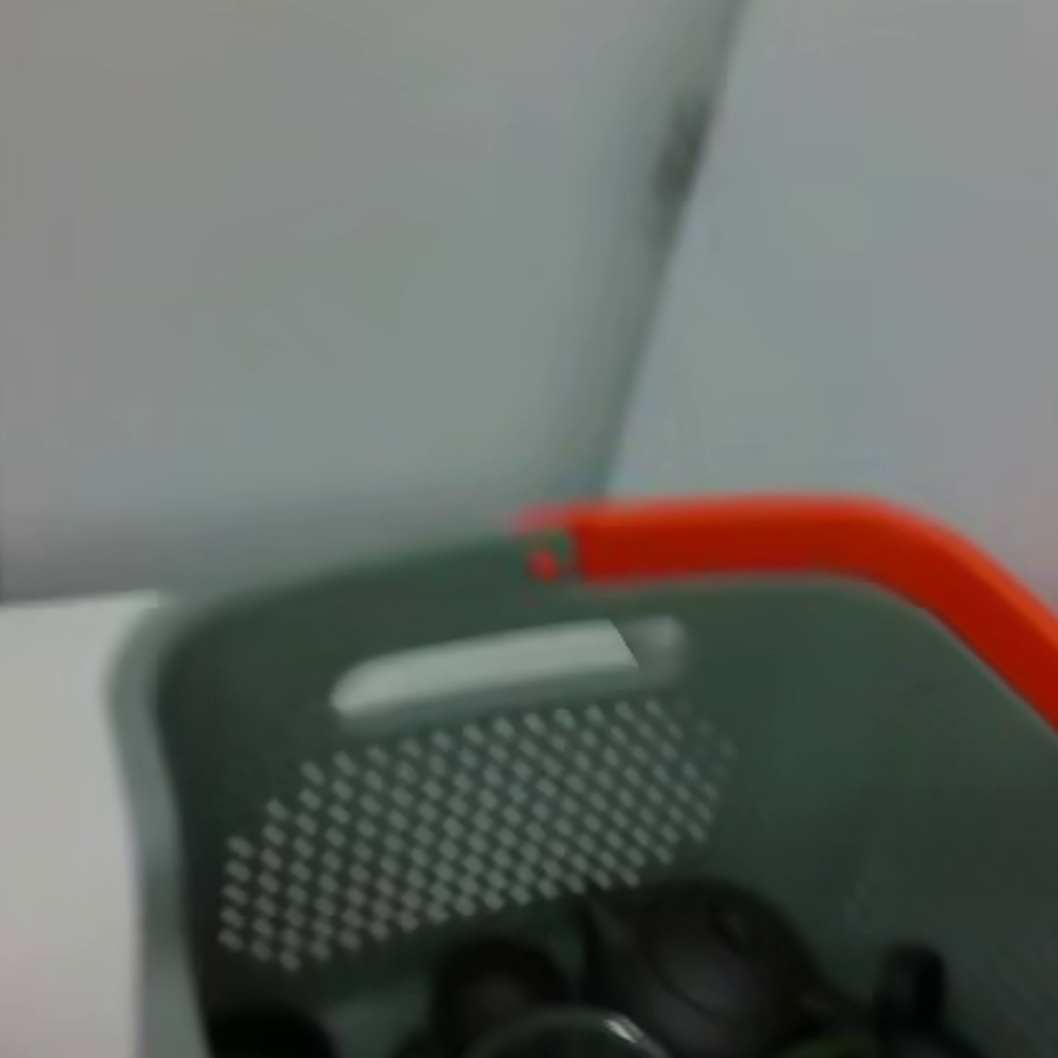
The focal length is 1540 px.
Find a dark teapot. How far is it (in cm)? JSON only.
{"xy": [693, 960], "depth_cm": 48.6}
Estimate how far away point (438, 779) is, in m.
0.457
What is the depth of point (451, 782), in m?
0.461
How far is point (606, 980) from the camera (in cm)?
48.9
